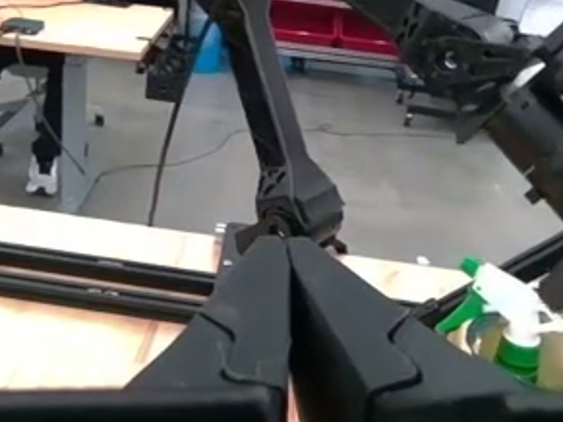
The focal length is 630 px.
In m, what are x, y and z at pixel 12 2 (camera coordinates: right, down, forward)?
(-0.985, -0.761, 2.166)

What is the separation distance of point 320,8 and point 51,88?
8.196 feet

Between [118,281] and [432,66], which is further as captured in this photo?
[118,281]

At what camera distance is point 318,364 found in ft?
0.263

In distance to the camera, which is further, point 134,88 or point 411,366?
point 134,88

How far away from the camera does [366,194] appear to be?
2994mm

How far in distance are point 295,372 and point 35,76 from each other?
2.360 m

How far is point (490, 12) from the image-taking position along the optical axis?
1.582ft

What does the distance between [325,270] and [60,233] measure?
730 millimetres

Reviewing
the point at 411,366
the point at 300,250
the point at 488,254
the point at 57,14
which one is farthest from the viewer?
the point at 488,254

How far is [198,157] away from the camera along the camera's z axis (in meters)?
3.070

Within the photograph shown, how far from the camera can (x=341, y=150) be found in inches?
135.01

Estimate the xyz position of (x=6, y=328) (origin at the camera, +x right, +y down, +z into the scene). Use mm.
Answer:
(-274, 117, 612)

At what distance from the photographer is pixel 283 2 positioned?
423.1 centimetres

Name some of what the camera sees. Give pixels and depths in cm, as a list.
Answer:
- green-and-white spray bottle (513, 320): 50.4 cm

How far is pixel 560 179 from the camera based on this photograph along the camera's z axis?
43.8 centimetres

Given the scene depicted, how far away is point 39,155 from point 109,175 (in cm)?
35.5

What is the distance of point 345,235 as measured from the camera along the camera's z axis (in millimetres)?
2630
